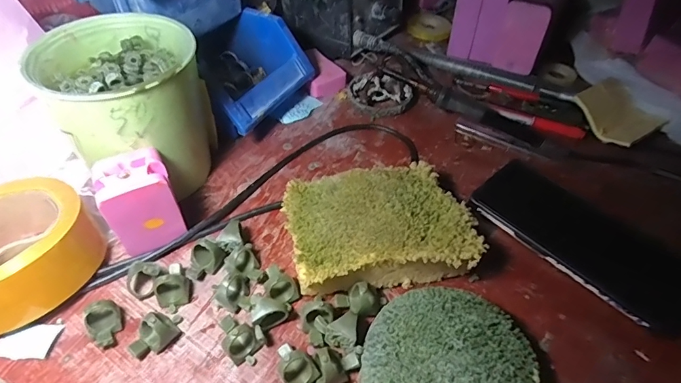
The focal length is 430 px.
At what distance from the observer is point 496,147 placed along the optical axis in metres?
0.428

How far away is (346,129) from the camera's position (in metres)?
0.433

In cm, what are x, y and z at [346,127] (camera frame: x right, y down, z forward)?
(0.6, -6.5, 43.3)

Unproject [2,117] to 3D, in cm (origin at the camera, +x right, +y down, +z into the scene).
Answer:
(-26.9, -5.9, 33.6)

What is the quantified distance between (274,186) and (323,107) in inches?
4.99

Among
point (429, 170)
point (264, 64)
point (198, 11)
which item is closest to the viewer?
point (429, 170)

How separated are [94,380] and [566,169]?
1.360 ft

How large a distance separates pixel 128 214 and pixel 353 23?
12.85 inches

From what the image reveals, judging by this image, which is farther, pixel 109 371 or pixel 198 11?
pixel 198 11

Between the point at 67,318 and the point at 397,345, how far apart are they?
0.225 m

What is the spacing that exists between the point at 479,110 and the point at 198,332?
0.327 metres

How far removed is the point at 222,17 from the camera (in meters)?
0.421

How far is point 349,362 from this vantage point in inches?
10.51

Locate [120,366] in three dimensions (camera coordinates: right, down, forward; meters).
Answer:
(-0.139, 0.111, 0.268)

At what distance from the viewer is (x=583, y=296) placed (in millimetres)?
315

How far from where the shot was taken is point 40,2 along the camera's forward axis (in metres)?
0.444

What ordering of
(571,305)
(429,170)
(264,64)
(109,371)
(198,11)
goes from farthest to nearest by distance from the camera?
(264,64) → (198,11) → (429,170) → (571,305) → (109,371)

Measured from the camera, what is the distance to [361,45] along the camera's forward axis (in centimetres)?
49.9

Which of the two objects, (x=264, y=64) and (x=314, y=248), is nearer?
(x=314, y=248)

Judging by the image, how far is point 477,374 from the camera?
24.8cm

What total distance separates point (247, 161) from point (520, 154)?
0.266 metres

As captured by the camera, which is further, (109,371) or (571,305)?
(571,305)

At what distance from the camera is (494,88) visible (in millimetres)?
480
